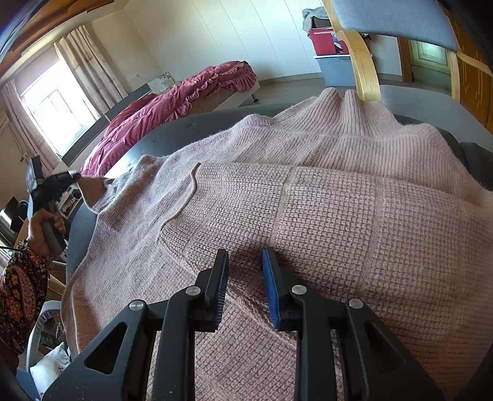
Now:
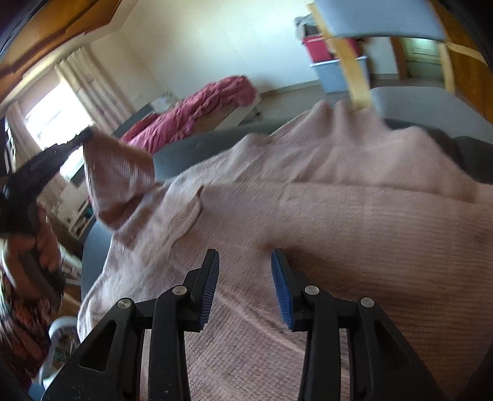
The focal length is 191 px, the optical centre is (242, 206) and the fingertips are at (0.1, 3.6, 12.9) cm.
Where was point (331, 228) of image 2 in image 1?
[343, 218]
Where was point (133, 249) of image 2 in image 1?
[119, 230]
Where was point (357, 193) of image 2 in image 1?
[370, 183]
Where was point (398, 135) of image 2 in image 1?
[410, 130]
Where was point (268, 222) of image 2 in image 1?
[272, 207]
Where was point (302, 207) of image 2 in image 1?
[310, 194]
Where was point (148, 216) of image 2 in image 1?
[137, 195]
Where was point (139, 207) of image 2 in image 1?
[128, 184]
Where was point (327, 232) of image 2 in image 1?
[339, 222]
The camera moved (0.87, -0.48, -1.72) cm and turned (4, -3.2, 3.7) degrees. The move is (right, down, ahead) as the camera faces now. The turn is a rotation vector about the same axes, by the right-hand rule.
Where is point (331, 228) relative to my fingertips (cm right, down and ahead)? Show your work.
In image 1: (343, 218)
Lens distortion: noticeable, but triangulation still works here
With the camera's turn undone = (343, 218) rotated by (-4, 3.2, -3.7) degrees = (359, 225)
Parallax in x = 359 - 331 = 28 px
Pixels from centre = 359 - 242 = 117 px
Depth = (focal length * move right - pixels from centre * move ahead) / parallax = (191 * 0.87 - 117 * (-1.72)) / 28 = (166.17 - (-201.24)) / 28 = 367.41 / 28 = 13.1 cm
Right of the camera: about 6.7 cm
Down from the camera: about 1.6 cm
From the fingertips = (right, down, depth) - fingertips = (6.7, 1.6, 13.1) - (0.1, 3.6, 12.9) = (6.6, -2.0, 0.2) cm
Between the fingers? no
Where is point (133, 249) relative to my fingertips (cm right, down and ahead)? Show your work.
In image 1: (119, 230)
Lens distortion: too large to triangulate
Estimated depth: about 25.5 cm
Right of the camera: about -16.9 cm
Down from the camera: about 6.7 cm
From the fingertips = (right, down, depth) - fingertips = (-16.9, 6.7, 25.5) - (0.1, 3.6, 12.9) = (-17.0, 3.1, 12.6) cm
Between the fingers? no
